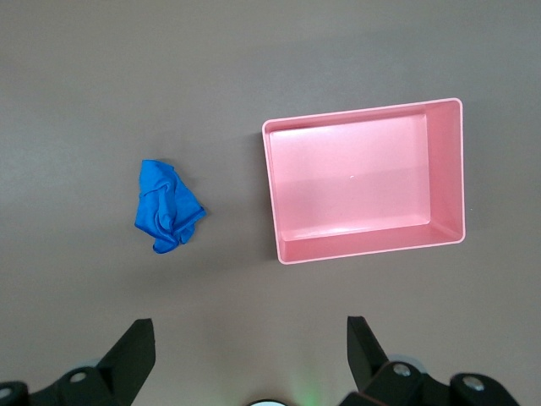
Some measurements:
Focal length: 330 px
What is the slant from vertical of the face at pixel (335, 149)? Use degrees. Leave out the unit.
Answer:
89
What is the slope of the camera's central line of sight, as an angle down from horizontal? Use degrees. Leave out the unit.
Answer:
80
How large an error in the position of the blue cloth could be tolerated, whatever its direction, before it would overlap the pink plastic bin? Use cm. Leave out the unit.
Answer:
12.4
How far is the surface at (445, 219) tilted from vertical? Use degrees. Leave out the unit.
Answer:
8
